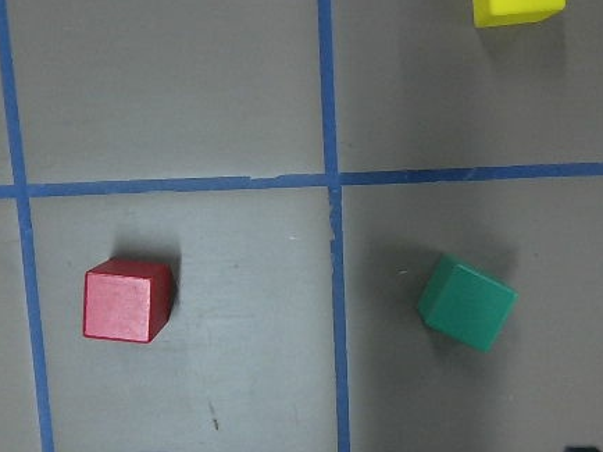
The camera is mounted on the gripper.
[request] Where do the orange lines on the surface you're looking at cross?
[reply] The lines are blue, not orange.
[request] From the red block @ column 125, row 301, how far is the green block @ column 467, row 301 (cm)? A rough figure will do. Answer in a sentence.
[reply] The Euclidean distance from the red block @ column 125, row 301 to the green block @ column 467, row 301 measures 24 centimeters.
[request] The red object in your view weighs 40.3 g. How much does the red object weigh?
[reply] 40.3 g
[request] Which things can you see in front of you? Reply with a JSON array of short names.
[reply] ["red block", "green block", "yellow block", "blue lines"]
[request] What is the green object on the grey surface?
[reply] It is a green cube-shaped block.
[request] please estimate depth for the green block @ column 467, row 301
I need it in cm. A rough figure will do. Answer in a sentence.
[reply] The camera is separated from the green block @ column 467, row 301 by 45 centimeters.
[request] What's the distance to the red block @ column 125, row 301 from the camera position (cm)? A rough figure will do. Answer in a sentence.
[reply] In this image, the depth of the red block @ column 125, row 301 is roughly 45 centimeters.
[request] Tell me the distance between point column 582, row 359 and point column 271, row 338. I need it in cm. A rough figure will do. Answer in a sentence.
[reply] The vector from point column 582, row 359 to point column 271, row 338 has a length of 24 centimeters.
